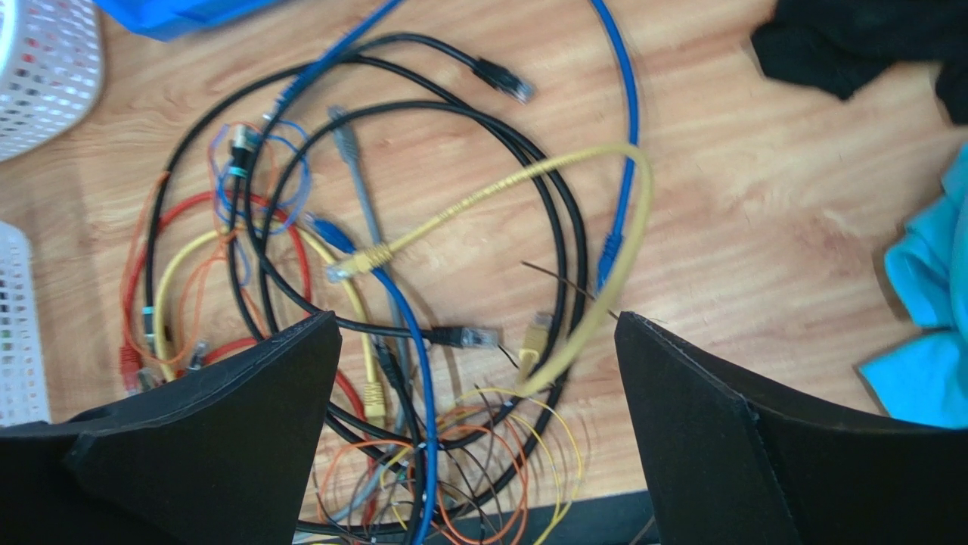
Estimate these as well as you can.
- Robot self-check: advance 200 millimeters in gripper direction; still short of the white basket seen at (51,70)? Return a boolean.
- true
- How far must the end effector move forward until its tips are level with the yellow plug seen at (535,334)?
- about 0.084 meters
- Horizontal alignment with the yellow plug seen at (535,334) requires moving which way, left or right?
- right
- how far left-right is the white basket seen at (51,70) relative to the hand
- left 0.330 meters
